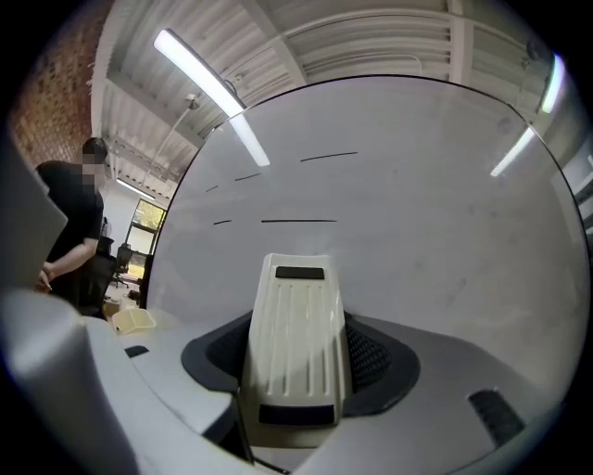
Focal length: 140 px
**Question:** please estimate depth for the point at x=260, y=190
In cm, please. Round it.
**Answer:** 20 centimetres

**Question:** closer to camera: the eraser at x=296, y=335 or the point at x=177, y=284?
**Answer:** The eraser at x=296, y=335

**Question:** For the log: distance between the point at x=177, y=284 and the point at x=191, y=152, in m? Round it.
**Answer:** 3.38 metres

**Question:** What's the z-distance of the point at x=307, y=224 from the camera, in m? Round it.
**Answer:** 0.16 metres

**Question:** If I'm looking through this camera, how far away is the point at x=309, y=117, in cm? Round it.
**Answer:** 23 centimetres

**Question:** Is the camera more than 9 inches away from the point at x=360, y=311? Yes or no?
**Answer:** No

